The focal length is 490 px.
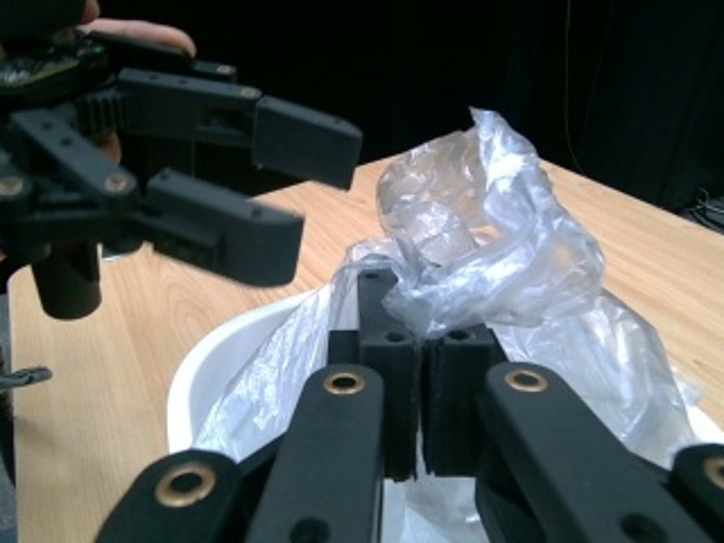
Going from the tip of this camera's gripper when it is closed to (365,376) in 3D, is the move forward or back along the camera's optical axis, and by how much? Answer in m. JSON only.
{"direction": "back", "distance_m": 0.042}

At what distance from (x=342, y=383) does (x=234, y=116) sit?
136mm

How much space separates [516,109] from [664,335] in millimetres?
1348

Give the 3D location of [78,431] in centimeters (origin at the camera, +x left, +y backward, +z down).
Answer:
(18.6, -32.1, 10.5)

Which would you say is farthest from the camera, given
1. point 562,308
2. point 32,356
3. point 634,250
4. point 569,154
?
point 569,154

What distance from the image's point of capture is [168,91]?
169mm

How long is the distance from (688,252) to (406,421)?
47.6cm

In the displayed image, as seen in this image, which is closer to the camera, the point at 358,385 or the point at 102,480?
the point at 358,385

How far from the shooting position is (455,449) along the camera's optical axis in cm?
8.2

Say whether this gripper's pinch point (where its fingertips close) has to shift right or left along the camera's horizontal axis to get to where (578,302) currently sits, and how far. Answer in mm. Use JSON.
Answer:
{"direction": "right", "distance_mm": 36}

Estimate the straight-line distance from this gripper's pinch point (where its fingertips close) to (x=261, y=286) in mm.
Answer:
43

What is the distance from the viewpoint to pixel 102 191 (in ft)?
0.40

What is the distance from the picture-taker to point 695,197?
1.73 metres

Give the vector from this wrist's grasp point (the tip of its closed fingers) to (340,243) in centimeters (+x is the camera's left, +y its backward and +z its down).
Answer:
(3.0, -37.3, -3.4)

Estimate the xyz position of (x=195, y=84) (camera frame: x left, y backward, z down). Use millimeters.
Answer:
(59, -173, -66)

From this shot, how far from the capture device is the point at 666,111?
141.0 cm

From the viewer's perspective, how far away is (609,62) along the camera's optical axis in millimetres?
1405

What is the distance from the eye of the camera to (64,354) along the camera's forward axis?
0.38m

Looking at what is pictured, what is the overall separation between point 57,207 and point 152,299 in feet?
1.08

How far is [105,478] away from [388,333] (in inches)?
11.24

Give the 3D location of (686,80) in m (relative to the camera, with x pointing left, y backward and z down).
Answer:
(-0.895, -1.344, -0.528)

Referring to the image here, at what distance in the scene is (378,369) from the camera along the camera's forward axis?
3.11 inches

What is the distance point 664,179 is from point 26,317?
167.9 centimetres

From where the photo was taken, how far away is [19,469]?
301 mm

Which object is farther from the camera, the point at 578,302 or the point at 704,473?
the point at 578,302

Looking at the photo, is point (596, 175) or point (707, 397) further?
point (596, 175)

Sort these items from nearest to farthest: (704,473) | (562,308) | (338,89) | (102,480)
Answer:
1. (704,473)
2. (562,308)
3. (102,480)
4. (338,89)
